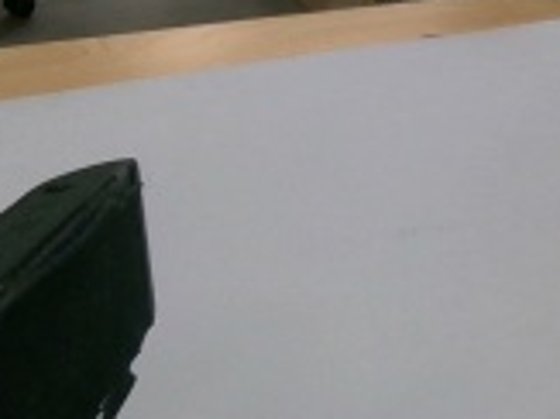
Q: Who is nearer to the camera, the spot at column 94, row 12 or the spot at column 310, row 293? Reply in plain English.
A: The spot at column 310, row 293, it seems.
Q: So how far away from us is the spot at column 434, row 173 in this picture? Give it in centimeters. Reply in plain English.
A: The camera is 39.5 centimeters from the spot at column 434, row 173.
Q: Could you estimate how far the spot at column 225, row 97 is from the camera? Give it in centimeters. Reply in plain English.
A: 43.5 centimeters from the camera.
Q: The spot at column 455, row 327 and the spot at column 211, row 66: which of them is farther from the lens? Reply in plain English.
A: The farther one is the spot at column 211, row 66.
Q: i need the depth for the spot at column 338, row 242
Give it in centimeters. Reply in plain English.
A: That's 34.5 centimeters.
